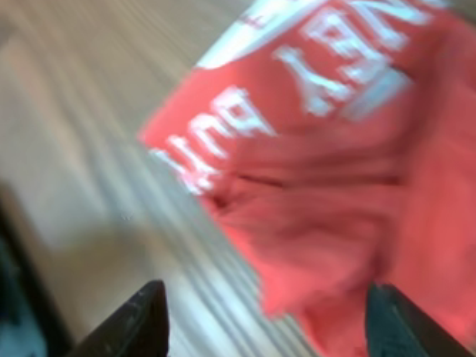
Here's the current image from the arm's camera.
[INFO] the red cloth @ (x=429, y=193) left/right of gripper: Right.
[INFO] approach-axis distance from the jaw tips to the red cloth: 11.6 centimetres.
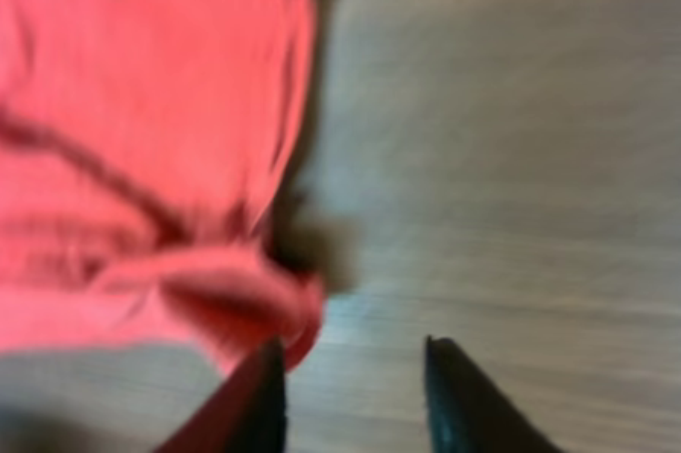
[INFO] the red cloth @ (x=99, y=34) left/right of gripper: Left.
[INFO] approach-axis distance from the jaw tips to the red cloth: 17.6 centimetres.
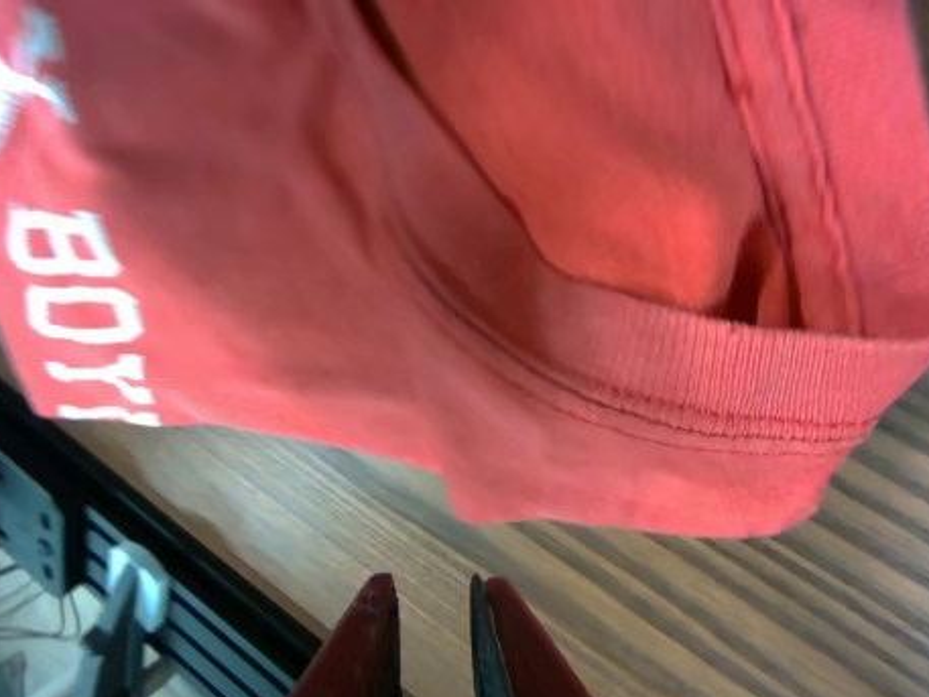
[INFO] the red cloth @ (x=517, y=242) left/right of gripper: Right.
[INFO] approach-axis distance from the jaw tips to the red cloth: 3.9 centimetres.
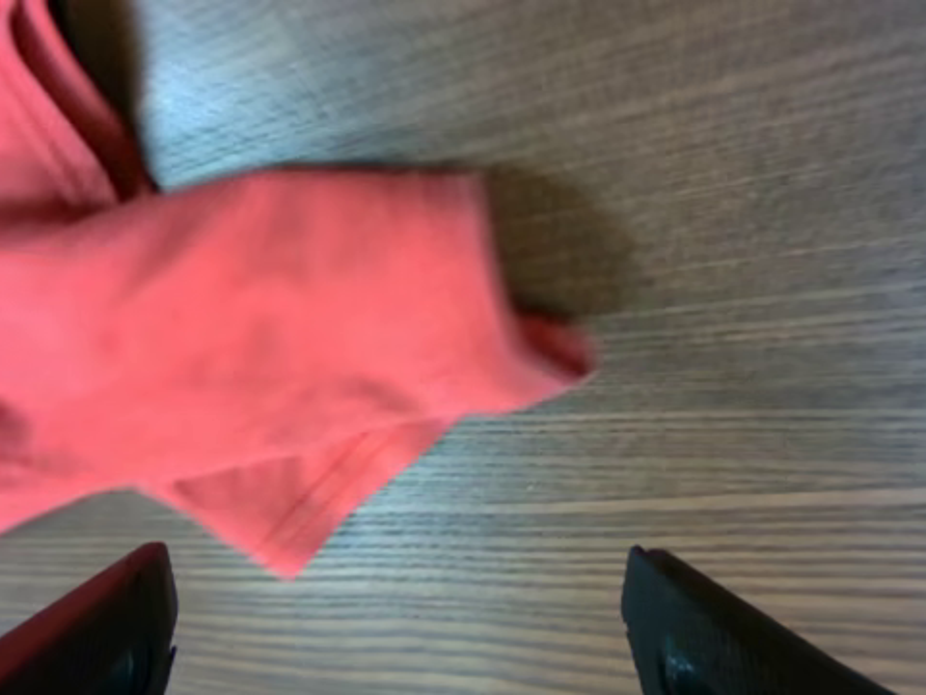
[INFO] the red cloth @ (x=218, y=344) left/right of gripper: Left.
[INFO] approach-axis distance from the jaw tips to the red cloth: 7.6 centimetres.
